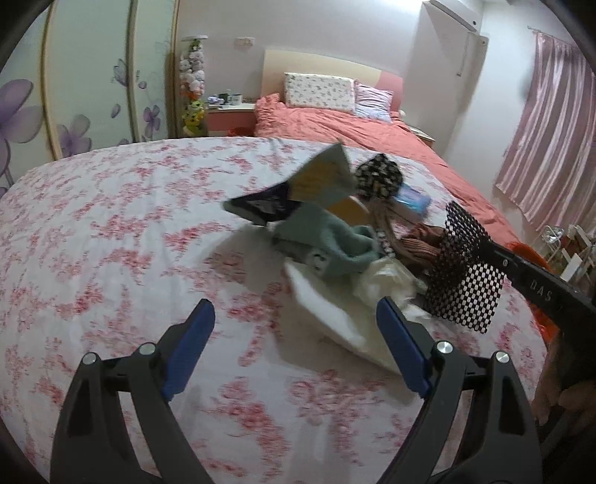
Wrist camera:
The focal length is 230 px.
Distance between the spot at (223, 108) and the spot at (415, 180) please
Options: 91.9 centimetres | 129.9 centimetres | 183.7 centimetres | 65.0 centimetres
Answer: 183.7 centimetres
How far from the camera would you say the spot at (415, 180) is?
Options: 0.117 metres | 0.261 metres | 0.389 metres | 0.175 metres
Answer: 0.389 metres
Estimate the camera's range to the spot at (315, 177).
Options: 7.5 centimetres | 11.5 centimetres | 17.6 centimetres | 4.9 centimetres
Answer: 17.6 centimetres
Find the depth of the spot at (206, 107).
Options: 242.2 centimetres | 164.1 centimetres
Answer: 164.1 centimetres
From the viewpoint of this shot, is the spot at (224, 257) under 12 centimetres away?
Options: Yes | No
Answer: No
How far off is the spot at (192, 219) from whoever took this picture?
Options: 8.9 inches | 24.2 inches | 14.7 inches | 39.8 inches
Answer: 8.9 inches
